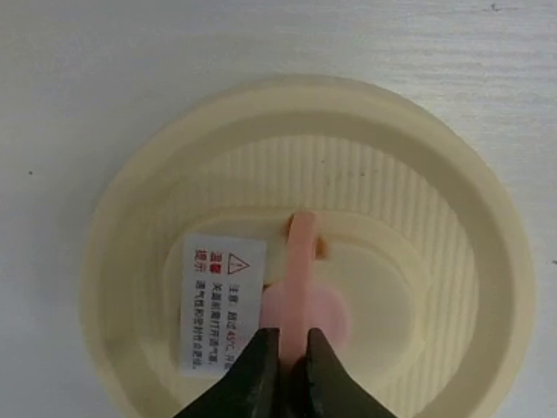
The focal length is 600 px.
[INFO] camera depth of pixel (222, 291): 6.0 inches
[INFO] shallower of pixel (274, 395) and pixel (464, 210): pixel (274, 395)
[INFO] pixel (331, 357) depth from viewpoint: 4.7 inches
